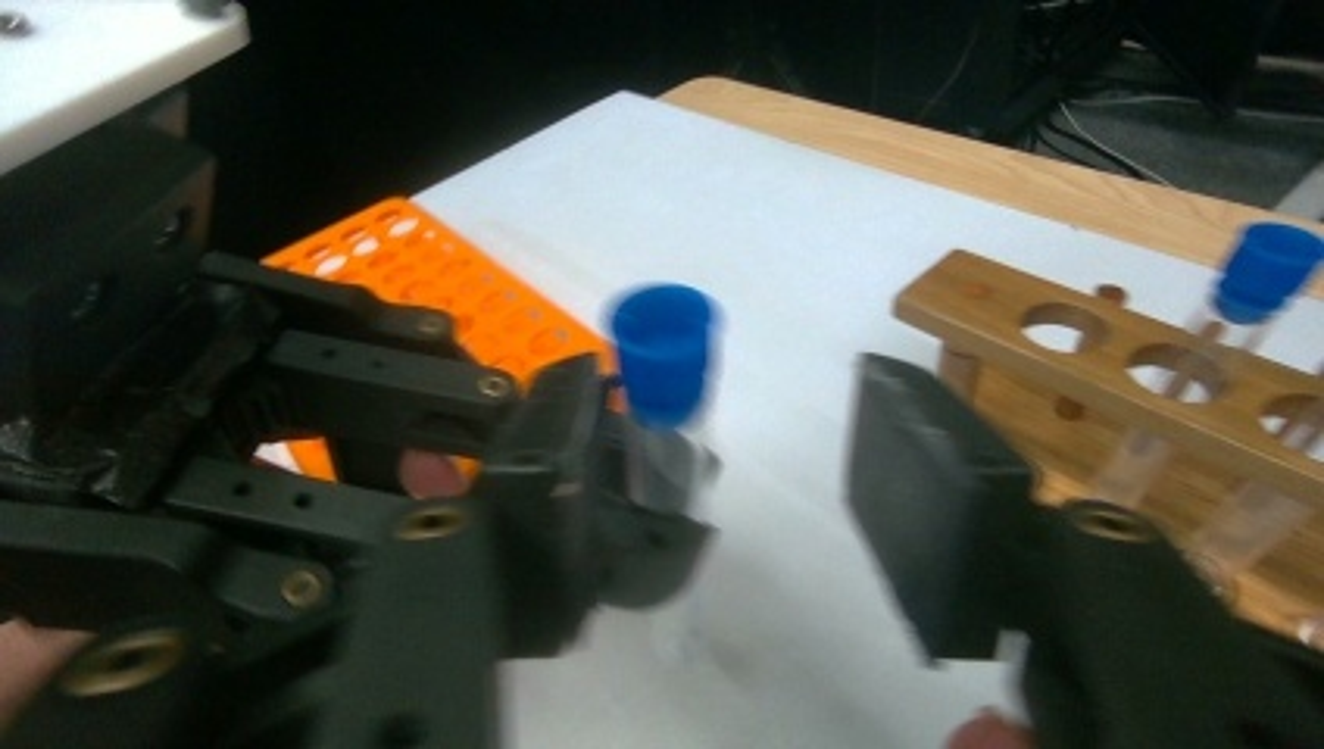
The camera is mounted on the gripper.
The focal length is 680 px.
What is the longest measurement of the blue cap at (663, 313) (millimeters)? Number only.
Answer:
22
